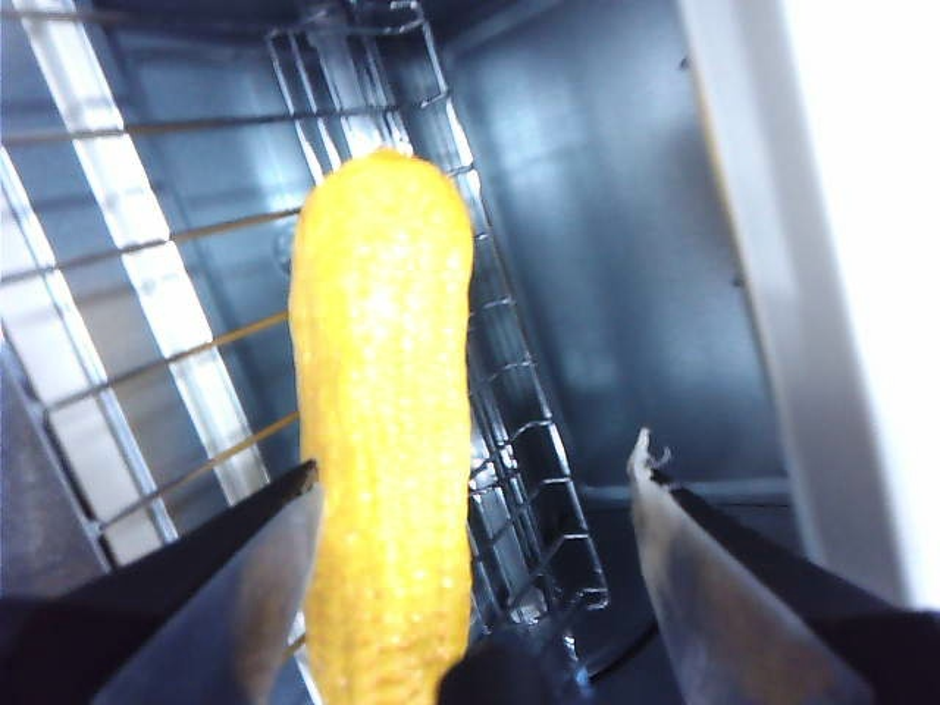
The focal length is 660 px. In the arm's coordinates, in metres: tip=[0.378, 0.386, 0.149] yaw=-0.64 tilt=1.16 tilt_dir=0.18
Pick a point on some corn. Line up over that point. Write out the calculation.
Corn: pixel (384, 426)
Going straight down, the gripper lands at: (481, 478)
Error right in the image ≈ -0.005 m
Error up in the image ≈ 0.012 m
Image right, in the arm's axes = (cos(yaw), sin(yaw)) = (cos(-0.64), sin(-0.64)) = (0.802, -0.597)
Image up, in the arm's axes = (-sin(yaw), cos(yaw)) = (0.597, 0.802)
Move = error right × image right + error up × image up = -0.005 × (0.802, -0.597) + 0.012 × (0.597, 0.802) = (0.003, 0.013) m
New position = tip + move = (0.378, 0.386) + (0.003, 0.013) = (0.381, 0.399) m
Length of the move = √(0.003² + 0.013²) = 0.013 m
Lined up already (within 0.02 m)? 0.013 < 0.02, so yes
